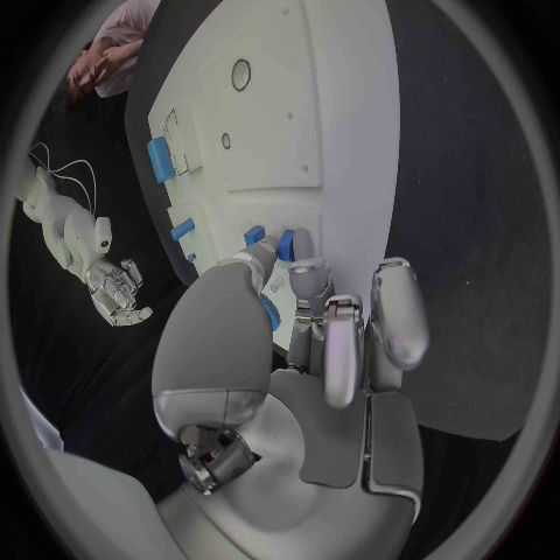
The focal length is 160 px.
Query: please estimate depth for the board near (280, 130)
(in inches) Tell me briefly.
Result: The board near (280, 130) is at a depth of 3.9 inches.
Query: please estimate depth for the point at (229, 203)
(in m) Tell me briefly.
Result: Seen from the camera, the point at (229, 203) lies at a depth of 0.173 meters.
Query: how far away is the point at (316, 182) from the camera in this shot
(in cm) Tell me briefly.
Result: The point at (316, 182) appears at a camera distance of 10.9 centimeters.
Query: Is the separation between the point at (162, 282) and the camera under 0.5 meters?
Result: No.
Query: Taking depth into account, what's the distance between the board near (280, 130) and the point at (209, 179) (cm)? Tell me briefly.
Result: Straight-line distance, the board near (280, 130) to the point at (209, 179): 11.3 centimeters.
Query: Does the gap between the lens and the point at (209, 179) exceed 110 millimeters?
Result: Yes.
